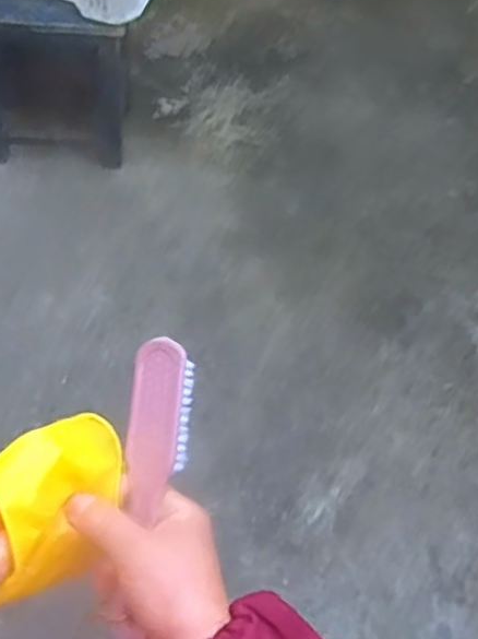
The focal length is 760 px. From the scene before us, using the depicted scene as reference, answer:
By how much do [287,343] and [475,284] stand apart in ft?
1.368

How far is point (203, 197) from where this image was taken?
63.12 inches

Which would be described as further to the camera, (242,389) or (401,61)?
(401,61)

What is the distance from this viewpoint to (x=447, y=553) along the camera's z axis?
1380 mm

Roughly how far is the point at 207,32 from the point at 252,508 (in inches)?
44.40

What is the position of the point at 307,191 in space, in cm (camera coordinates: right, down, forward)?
(13.9, -27.5, 166.2)

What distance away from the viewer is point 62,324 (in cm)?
146.7

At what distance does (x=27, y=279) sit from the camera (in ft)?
4.906

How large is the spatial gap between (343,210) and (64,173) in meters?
0.599

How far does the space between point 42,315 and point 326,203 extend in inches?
25.49

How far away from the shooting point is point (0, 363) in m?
1.422

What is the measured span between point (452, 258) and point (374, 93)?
44.1 centimetres

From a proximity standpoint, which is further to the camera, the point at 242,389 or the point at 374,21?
the point at 374,21

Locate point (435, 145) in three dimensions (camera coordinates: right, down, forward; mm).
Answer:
(422, -382, 1744)

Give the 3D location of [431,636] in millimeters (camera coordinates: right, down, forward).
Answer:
(310, 522, 1314)

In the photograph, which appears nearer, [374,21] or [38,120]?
[38,120]

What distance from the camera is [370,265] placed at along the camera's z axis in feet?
5.269

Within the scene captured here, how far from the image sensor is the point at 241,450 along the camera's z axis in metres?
1.430

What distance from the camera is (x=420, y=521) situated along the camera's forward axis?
1.399 m

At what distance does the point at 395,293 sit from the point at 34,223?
0.755m

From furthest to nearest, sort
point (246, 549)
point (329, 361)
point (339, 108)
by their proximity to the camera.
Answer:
1. point (339, 108)
2. point (329, 361)
3. point (246, 549)

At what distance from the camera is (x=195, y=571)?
383 mm

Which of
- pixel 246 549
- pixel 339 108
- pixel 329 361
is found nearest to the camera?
pixel 246 549
